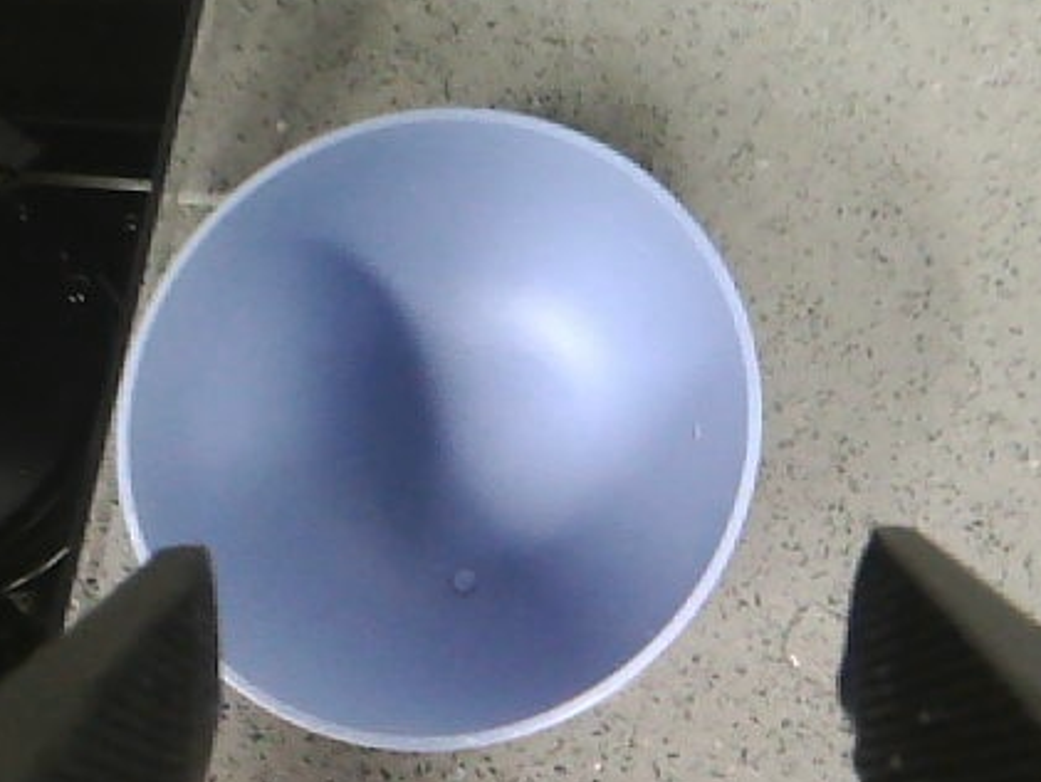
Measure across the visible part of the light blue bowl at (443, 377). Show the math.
True size: about 14.8 cm
Opposite edges: (271, 167), (620, 687)
Size in pixels = sqrt((620 - 271)^2 + (687 - 167)^2) = 626 px
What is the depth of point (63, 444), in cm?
35.7
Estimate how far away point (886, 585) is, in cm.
10.4
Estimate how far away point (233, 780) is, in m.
0.328
